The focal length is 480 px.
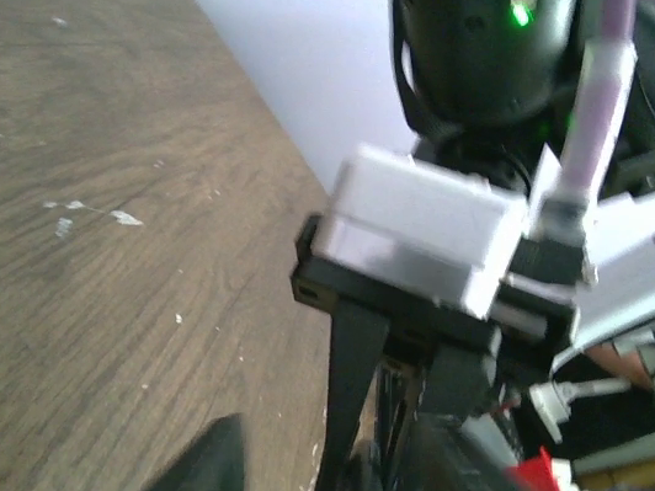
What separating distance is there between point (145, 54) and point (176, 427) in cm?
33.7

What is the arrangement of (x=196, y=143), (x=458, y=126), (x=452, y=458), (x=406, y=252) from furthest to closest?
1. (x=196, y=143)
2. (x=458, y=126)
3. (x=406, y=252)
4. (x=452, y=458)

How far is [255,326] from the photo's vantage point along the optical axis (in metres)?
0.372

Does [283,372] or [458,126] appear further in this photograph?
[283,372]

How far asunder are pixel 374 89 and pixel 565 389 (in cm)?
114.2

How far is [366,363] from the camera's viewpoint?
6.13 inches

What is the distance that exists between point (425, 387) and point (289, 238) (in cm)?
37.7

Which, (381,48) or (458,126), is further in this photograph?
(381,48)

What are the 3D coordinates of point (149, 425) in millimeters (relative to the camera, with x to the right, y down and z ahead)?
(-90, 91, 240)

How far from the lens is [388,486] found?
146mm

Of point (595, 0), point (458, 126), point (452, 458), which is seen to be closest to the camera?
point (452, 458)

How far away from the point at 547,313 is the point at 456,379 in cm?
3.8

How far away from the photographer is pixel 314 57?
688 mm

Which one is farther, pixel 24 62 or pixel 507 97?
pixel 24 62

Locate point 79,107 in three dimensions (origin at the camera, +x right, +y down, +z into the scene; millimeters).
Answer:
(-164, -91, 322)

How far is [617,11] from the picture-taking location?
5.91 inches

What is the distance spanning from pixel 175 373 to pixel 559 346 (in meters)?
0.206

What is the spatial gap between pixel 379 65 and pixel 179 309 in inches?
19.93

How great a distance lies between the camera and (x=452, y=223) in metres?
0.104

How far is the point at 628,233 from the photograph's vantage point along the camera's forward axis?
699 millimetres

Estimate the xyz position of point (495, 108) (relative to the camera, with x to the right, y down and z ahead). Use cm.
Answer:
(6.2, -5.0, 17.8)

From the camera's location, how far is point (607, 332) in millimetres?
419

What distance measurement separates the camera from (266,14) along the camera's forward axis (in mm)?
672
